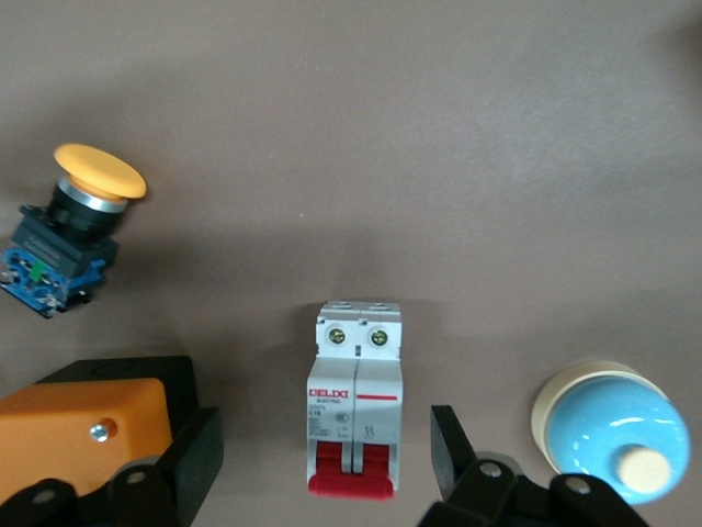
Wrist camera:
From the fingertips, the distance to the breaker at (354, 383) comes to 2.0 cm.
